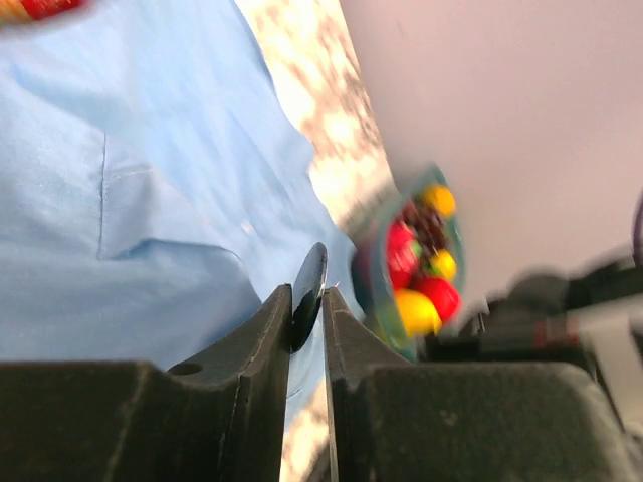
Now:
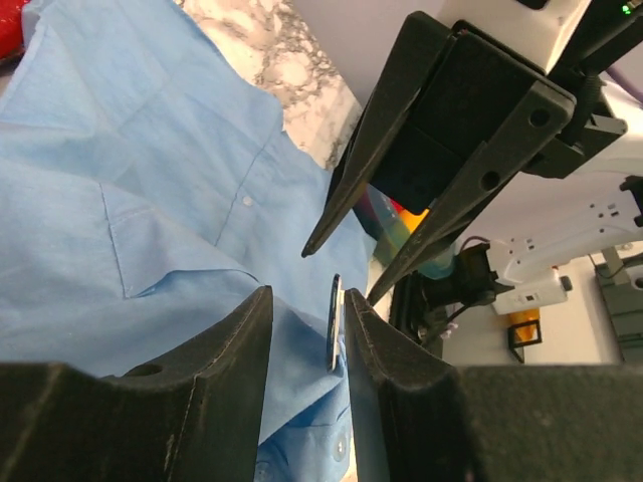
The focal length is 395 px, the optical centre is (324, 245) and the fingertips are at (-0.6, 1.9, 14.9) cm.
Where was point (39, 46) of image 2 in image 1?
[104, 17]
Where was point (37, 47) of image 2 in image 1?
[102, 18]
